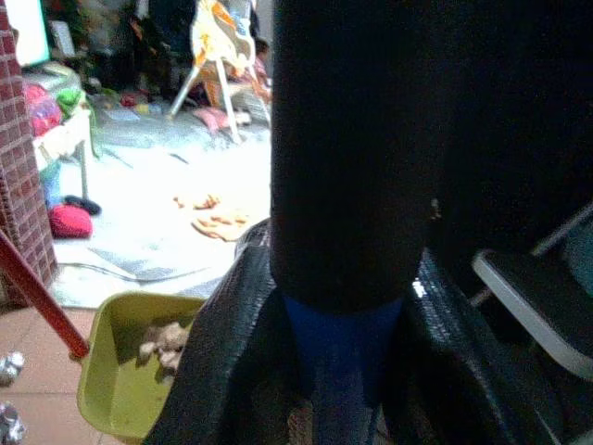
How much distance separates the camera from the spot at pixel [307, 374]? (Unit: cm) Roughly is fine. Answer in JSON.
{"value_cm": 7}
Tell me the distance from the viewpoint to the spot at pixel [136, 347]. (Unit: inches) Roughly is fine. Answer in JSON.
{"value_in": 27}
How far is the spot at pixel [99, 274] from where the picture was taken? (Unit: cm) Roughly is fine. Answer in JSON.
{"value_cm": 126}
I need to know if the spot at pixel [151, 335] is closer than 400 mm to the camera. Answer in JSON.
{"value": false}
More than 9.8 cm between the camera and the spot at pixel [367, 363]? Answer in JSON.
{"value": false}
